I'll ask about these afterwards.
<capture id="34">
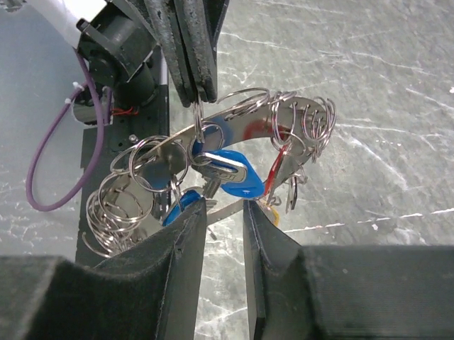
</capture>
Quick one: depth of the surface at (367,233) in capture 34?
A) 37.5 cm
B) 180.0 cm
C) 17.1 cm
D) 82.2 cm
A
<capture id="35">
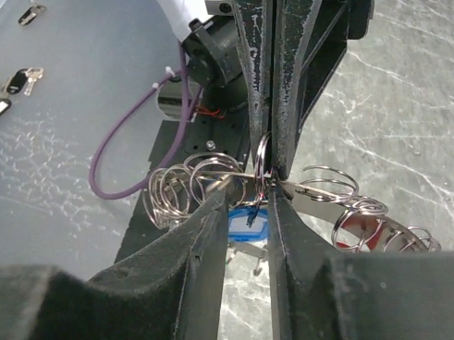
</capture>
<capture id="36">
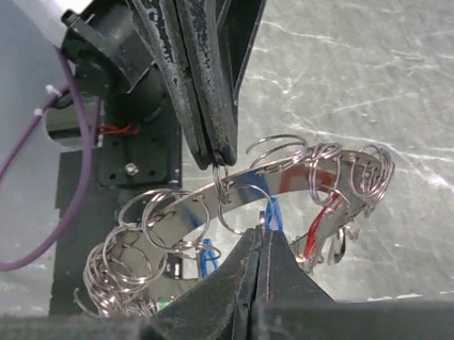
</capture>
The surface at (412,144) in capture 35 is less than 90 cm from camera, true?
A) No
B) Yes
B
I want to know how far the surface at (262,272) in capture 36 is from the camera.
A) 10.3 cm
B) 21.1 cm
A
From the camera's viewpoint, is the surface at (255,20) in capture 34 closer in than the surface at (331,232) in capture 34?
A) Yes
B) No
B
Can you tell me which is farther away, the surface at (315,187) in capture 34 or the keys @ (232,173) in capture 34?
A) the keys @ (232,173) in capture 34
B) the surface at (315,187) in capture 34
B
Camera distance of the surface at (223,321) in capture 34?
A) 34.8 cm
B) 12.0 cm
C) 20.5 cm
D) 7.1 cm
A
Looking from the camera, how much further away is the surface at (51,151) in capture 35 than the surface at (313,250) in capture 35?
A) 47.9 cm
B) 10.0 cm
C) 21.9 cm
A
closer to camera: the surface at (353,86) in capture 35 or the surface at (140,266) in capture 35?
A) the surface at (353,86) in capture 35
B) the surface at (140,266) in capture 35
B
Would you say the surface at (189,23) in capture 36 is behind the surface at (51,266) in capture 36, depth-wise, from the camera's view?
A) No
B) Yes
A
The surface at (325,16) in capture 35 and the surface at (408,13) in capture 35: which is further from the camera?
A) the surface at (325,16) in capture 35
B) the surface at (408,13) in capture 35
B
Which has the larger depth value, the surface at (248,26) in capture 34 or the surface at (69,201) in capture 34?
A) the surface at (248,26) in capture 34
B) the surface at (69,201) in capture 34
A
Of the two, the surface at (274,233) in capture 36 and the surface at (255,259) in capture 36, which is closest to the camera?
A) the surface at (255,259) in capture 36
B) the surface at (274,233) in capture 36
A
